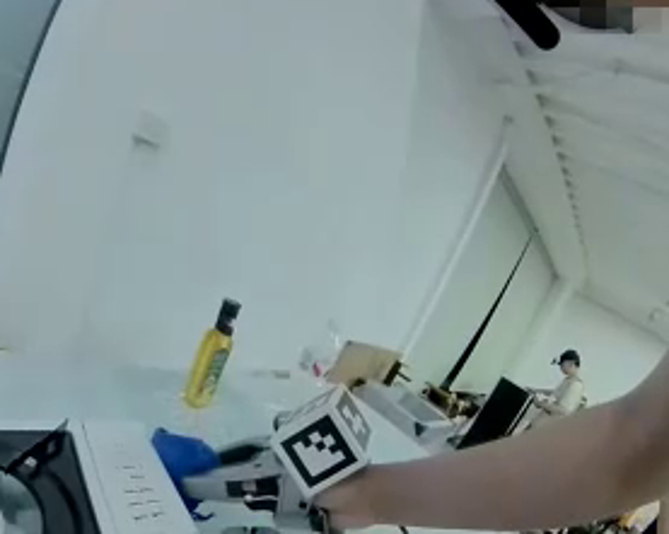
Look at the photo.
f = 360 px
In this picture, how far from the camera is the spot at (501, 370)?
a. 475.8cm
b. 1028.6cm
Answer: a
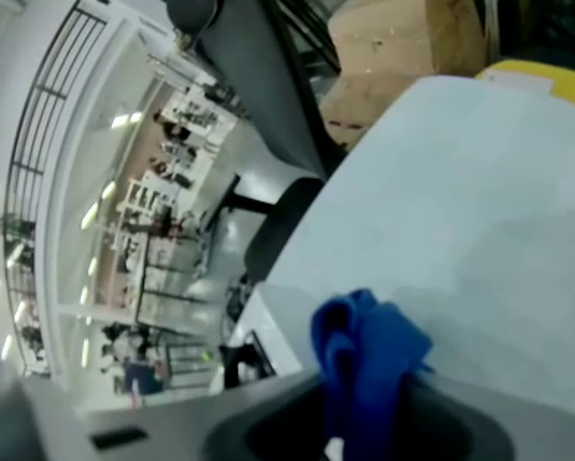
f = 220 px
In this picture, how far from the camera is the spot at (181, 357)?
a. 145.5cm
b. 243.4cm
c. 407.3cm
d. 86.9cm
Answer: b
